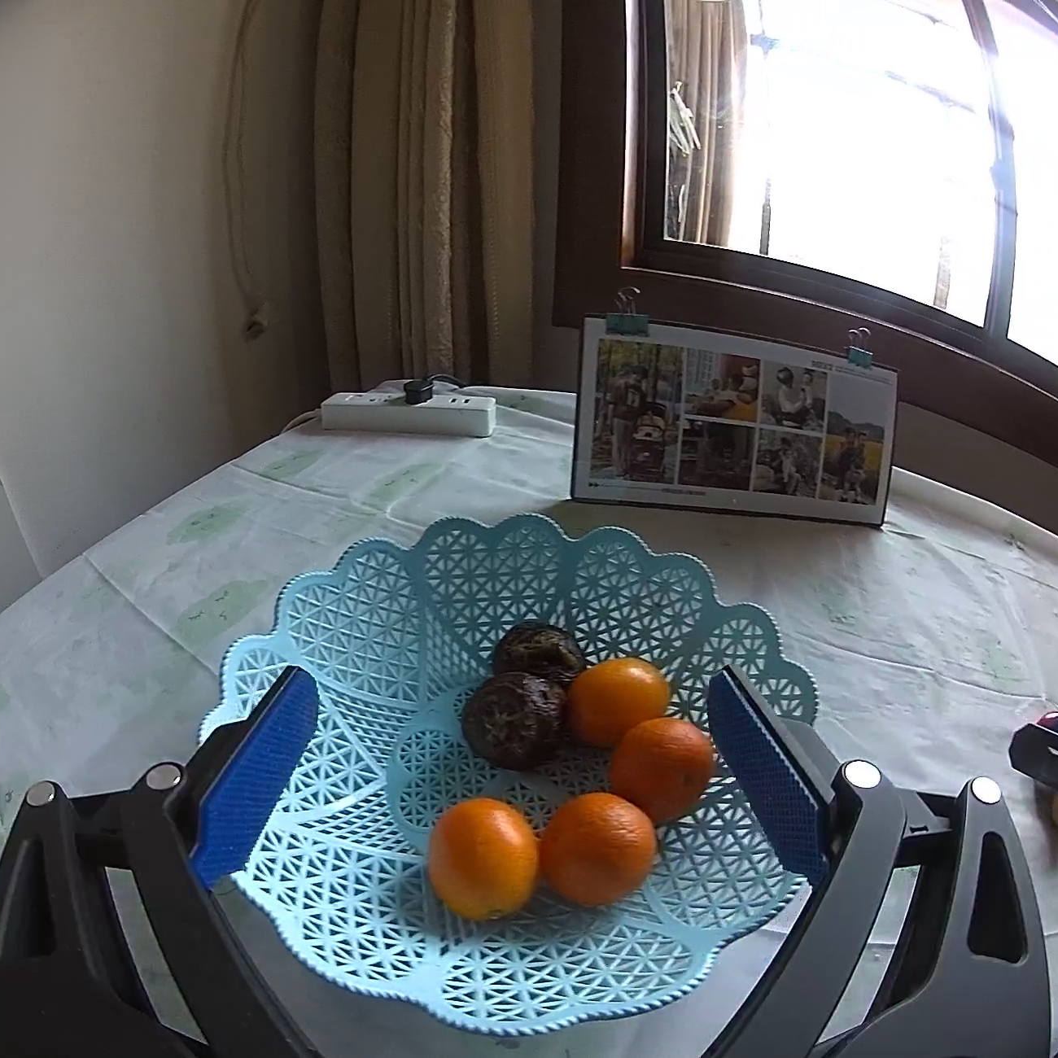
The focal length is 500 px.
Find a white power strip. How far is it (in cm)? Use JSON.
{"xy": [380, 413], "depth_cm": 49.8}
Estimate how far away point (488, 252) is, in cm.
68.8
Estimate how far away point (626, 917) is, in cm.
12.3
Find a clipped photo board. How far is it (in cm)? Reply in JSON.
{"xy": [706, 420], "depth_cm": 36.3}
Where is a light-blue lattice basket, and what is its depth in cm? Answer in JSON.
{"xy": [393, 633], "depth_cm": 22.8}
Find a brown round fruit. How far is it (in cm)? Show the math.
Position in the image: (511, 721)
Edge pixels: (460, 718), (564, 723)
Size in pixels = sqrt((564 - 460)**2 + (723 - 718)**2) = 104 px
Real size ~ 4.0 cm
Distance = focal length * real size / size in pixels = 500 * 4.0 / 104 = 19.2 cm
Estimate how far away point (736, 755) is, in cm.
9.1
